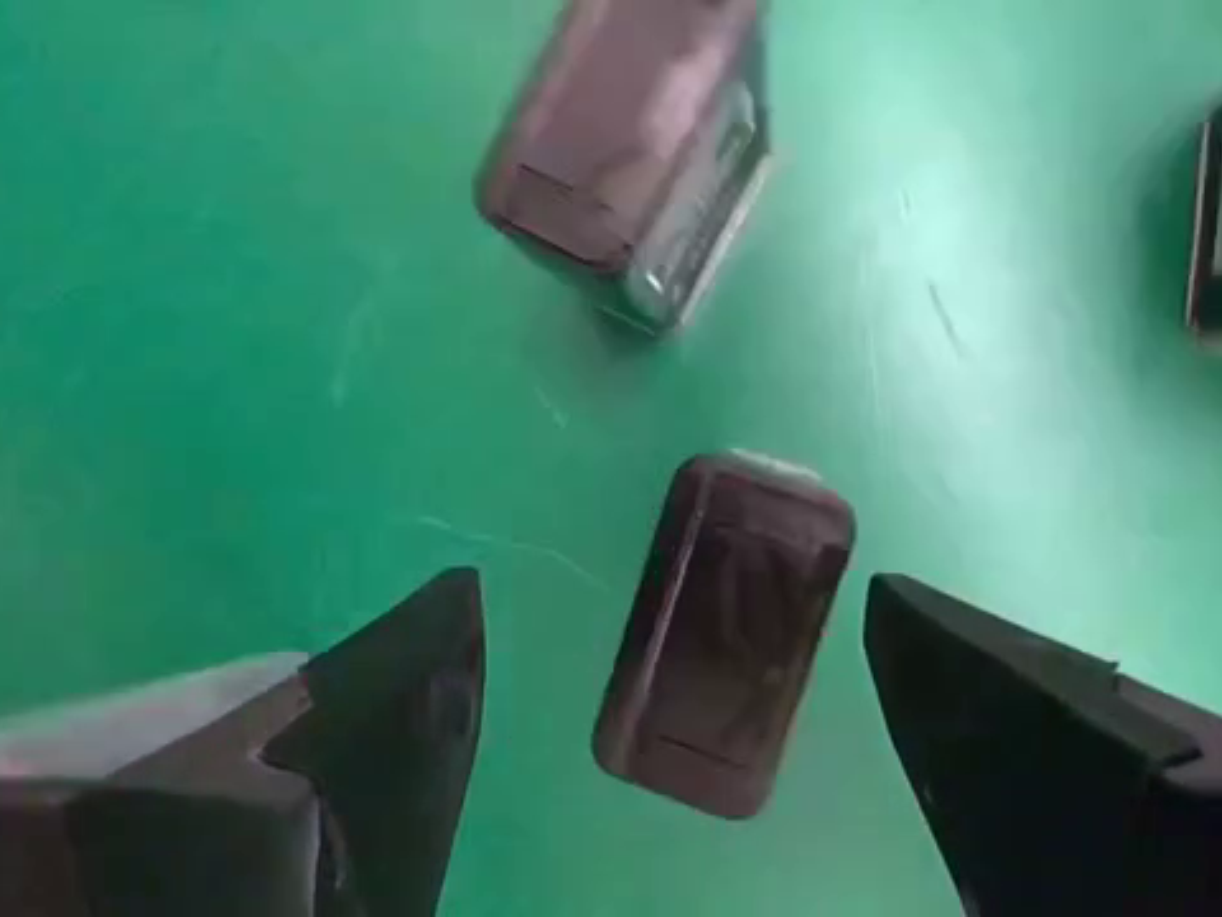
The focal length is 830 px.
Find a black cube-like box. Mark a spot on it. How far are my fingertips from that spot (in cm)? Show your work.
Where the fingertips would meet: pixel (685, 606), depth ≈ 10.9 cm
Black cube-like box: pixel (726, 625), depth ≈ 13.3 cm
Ahead = object depth − fingertip depth = 13.3 − 10.9 = 2.4 cm
Right of the fingertips ≈ 0.9 cm
Down from the fingertips ≈ 0.7 cm
Total distance = √(ahead² + right² + down²) = √(2.4² + 0.9² + 0.7²) = 2.7 cm
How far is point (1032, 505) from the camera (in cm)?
20.2
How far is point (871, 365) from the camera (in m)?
0.209
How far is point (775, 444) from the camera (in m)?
0.215
